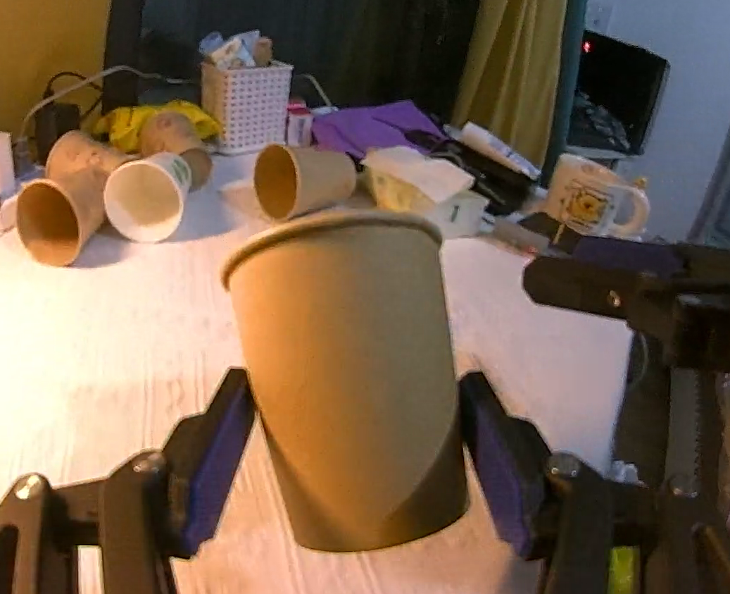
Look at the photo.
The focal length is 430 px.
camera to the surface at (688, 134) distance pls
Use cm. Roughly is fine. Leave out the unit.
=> 158
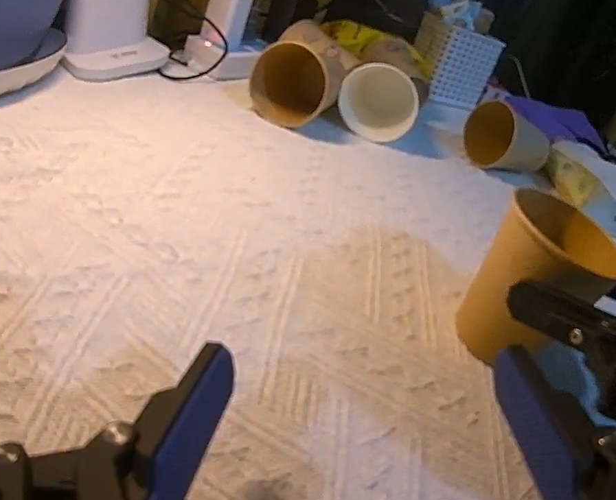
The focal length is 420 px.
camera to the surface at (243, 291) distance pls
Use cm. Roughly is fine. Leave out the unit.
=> 20
